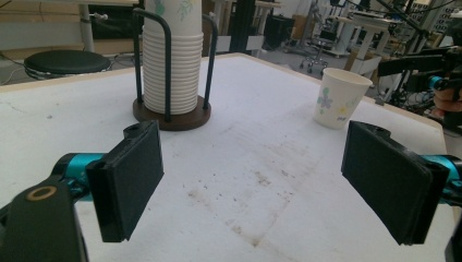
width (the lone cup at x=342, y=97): 57 mm
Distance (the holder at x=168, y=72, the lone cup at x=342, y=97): 249 mm
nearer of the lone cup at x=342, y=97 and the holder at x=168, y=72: the holder
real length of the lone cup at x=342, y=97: 98 mm
